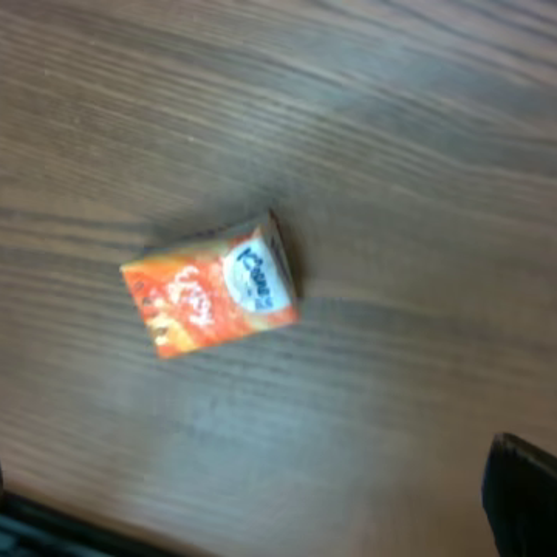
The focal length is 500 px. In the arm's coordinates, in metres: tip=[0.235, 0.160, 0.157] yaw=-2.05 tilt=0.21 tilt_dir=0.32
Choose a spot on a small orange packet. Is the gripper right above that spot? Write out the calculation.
Small orange packet: pixel (214, 290)
Where the gripper would land: (287, 264)
Offset right in the image ≈ -0.032 m
Offset up in the image ≈ -0.011 m
Image right, in the arm's axes = (cos(yaw), sin(yaw)) = (cos(-2.05), sin(-2.05)) = (-0.461, -0.887)
Image up, in the arm's axes = (-sin(yaw), cos(yaw)) = (0.887, -0.461)
Move = offset right × image right + offset up × image up = -0.032 × (-0.461, -0.887) + (-0.011) × (0.887, -0.461) = (0.005, 0.033) m
New position = tip + move = (0.235, 0.160) + (0.005, 0.033) = (0.240, 0.193) m
Distance to move = √(0.005² + 0.033²) = 0.033 m
Lined up (within 0.02 m)? 0.033 ≥ 0.02, so no
